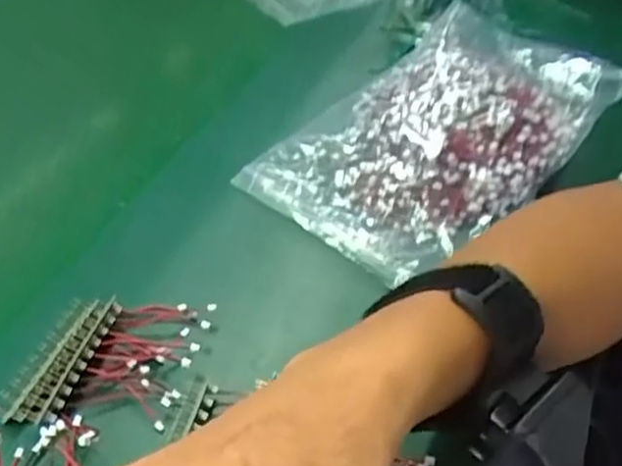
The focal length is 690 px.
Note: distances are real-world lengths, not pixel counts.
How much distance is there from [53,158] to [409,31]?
104.9 cm

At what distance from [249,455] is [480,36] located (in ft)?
1.670

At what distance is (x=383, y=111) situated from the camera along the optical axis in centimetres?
48.5

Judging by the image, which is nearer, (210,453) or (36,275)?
(210,453)

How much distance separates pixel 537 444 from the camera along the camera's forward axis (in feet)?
0.758

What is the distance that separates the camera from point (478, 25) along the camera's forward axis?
2.002 ft

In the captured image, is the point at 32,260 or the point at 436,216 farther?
the point at 32,260

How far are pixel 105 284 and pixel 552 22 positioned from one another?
1143 mm

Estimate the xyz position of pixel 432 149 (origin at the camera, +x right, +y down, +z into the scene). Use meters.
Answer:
(0.079, -0.054, 0.450)

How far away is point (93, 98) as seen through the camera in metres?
1.313

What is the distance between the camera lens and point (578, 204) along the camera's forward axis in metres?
0.335

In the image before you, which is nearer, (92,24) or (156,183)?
(92,24)

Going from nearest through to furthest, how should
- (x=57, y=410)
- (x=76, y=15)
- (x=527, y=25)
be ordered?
(x=57, y=410) < (x=527, y=25) < (x=76, y=15)

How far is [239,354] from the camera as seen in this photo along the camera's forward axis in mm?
374

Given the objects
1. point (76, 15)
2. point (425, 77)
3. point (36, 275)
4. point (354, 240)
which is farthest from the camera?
point (36, 275)

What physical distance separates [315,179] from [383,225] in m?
0.060

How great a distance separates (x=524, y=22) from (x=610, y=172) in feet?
0.572

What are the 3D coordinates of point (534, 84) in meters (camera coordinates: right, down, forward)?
(0.154, -0.102, 0.476)

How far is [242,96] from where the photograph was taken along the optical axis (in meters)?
1.059

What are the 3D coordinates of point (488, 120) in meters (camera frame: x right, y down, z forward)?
(0.115, -0.073, 0.448)

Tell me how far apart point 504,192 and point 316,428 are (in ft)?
0.936

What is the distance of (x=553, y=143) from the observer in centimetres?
45.5

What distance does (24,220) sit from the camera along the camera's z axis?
137.8 cm
